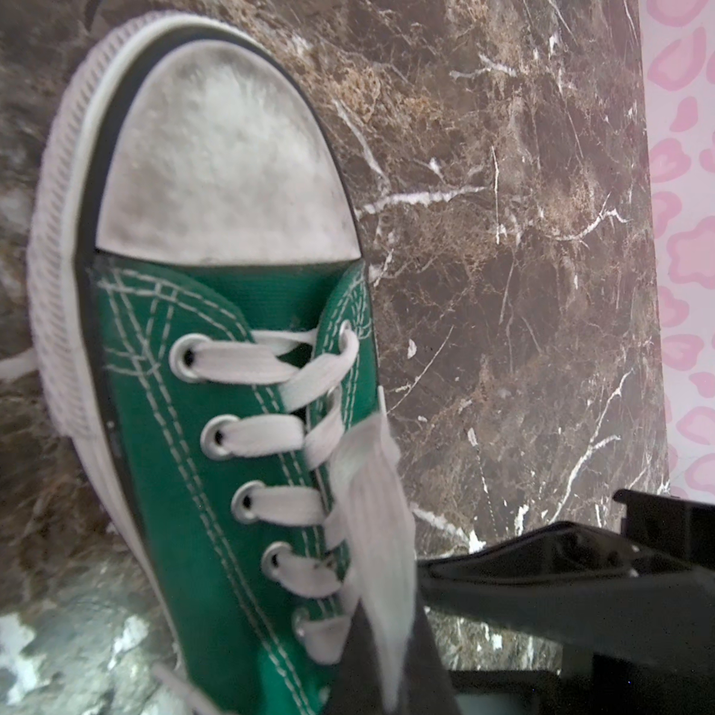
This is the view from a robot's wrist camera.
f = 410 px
Would the scuffed white toe cap near (223, 187) be cut away before the middle if you cropped the photo bit by bit from its left side?
yes
Which vertical edge of the picture, left or right, is nearest to the scuffed white toe cap near (223, 187)?
left
Which half of the photo would you search to find the shoe near (199, 294), left or right?
left
